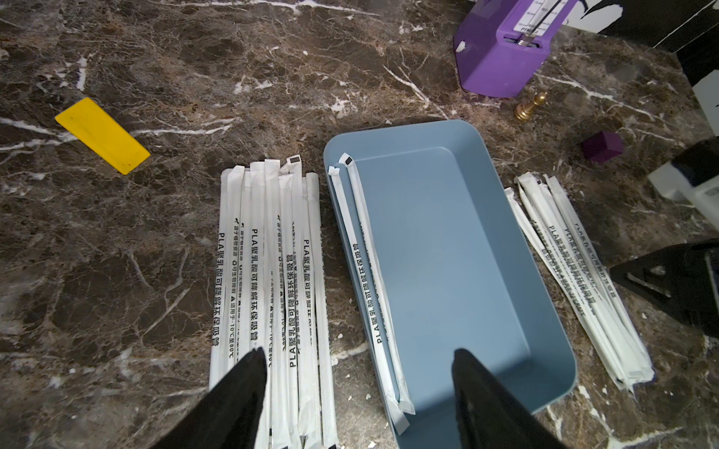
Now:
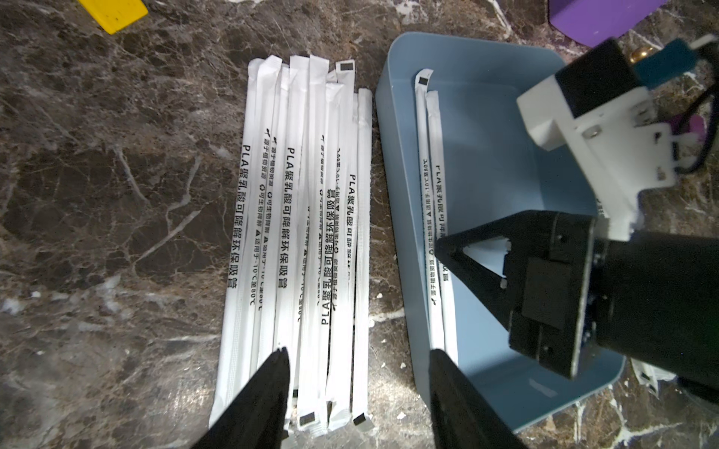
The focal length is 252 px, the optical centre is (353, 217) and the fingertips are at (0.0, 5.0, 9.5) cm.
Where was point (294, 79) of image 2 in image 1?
[254, 178]
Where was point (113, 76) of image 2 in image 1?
[127, 202]
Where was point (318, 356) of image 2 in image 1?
[289, 395]
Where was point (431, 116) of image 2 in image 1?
[355, 184]
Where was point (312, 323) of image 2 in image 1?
[281, 367]
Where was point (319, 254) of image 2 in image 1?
[282, 308]
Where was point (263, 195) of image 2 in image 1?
[235, 268]
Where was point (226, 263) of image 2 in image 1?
[210, 326]
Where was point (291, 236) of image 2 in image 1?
[259, 297]
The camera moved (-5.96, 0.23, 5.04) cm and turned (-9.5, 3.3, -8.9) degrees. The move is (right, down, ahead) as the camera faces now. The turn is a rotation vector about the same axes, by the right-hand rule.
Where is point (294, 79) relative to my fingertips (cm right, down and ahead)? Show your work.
Match in image 1: (254, 178)
Lens distortion: small
Without the rotation = (254, 178) rotated by (9.5, -3.3, 8.9) degrees = (243, 115)
Parallax in x = 243 - 294 = -51 px
Pixels from centre = 243 - 353 = -110 px
Depth = (focal length * move right - pixels from centre * move ahead) / parallax = (252 * (-5.96) - (-110) * 5.04) / (-51) = (-1501.92 - (-554.4)) / (-51) = -947.52 / (-51) = 18.6 cm
Right of the camera: about -4.3 cm
Down from the camera: about -9.6 cm
From the fingertips = (right, down, depth) - fingertips = (-4.3, -9.6, 18.6) - (0.0, 5.0, 9.5) = (-4.3, -14.6, 9.1) cm
Between the fingers? no
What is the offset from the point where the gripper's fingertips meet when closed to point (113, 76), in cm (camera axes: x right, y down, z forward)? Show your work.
Match in image 1: (127, 202)
Lens distortion: small, but non-square pixels can throw off triangulation
Depth by eye: about 16.1 cm
Right of the camera: about -15.3 cm
Down from the camera: about -8.5 cm
From the fingertips = (right, down, depth) - fingertips = (-15.3, -8.5, 16.1) - (0.0, 5.0, 9.5) = (-15.3, -13.5, 6.6) cm
Between the fingers? no
